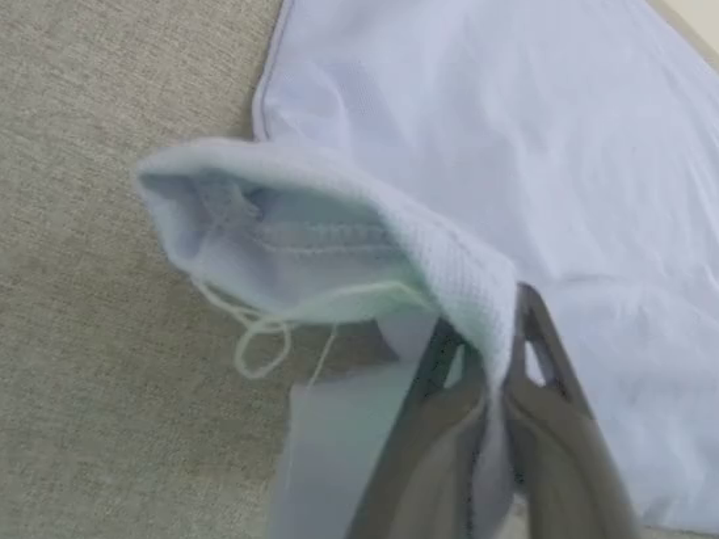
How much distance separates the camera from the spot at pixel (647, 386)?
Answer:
approx. 25.2 cm
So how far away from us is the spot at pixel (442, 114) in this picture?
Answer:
approx. 26.3 cm
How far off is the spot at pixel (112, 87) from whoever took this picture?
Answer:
approx. 20.2 cm
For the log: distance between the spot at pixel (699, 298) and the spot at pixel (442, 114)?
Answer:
approx. 17.9 cm
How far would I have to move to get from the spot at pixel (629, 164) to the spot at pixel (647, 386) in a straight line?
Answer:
approx. 14.0 cm
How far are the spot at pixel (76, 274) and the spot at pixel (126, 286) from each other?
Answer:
approx. 1.3 cm
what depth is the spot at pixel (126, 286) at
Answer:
approx. 19.2 cm
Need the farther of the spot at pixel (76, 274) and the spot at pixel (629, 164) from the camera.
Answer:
the spot at pixel (629, 164)
